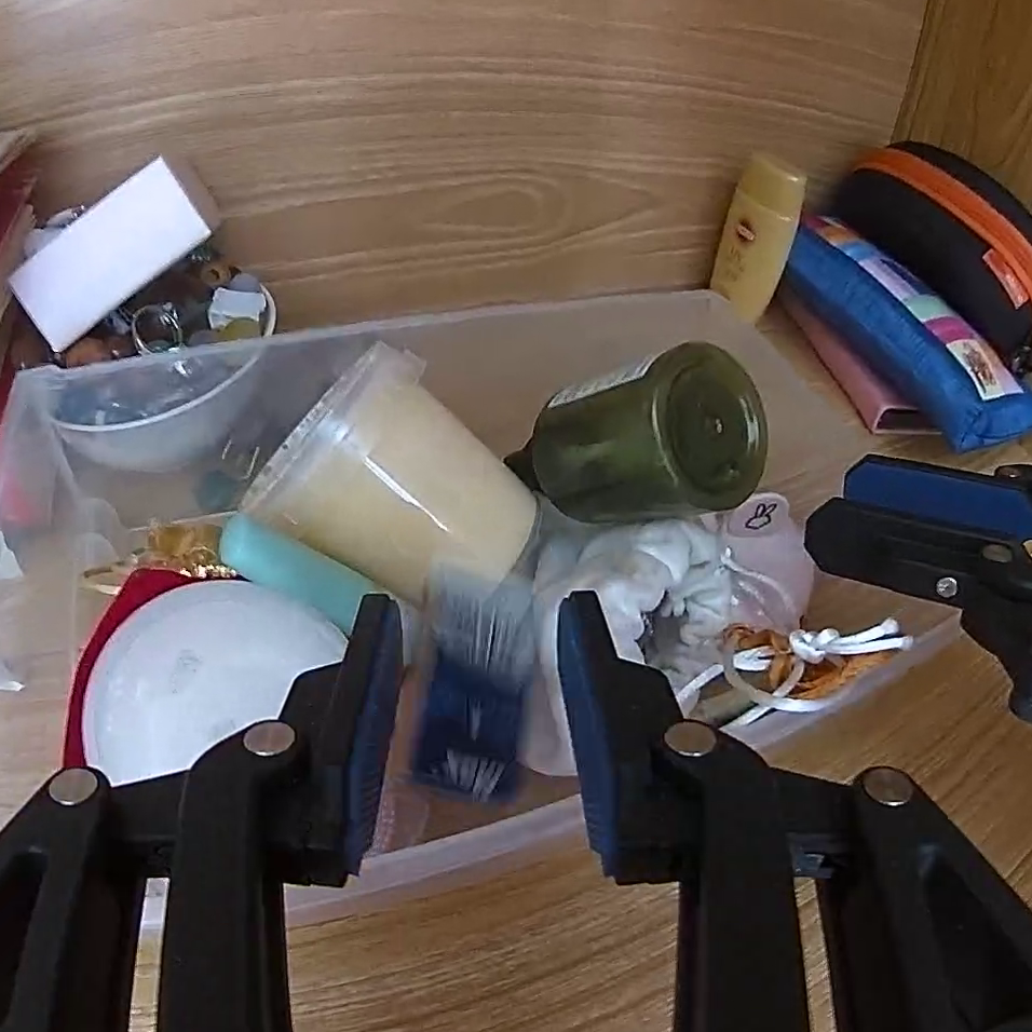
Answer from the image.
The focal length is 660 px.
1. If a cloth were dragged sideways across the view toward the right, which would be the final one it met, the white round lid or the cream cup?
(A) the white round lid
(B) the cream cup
B
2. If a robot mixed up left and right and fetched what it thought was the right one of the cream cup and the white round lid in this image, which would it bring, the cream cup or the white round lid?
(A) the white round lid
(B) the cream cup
A
